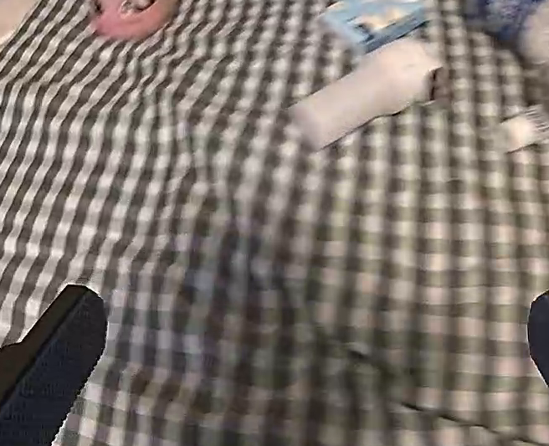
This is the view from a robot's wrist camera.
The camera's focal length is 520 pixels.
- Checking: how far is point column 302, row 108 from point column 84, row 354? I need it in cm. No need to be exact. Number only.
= 24
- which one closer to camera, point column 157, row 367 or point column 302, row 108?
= point column 157, row 367
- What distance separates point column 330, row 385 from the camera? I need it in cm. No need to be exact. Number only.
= 24
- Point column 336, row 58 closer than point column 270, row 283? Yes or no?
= No
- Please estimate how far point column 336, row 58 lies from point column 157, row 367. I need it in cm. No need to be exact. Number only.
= 25
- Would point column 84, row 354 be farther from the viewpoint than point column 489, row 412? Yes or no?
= No
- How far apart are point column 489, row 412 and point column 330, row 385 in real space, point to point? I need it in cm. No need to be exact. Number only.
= 8
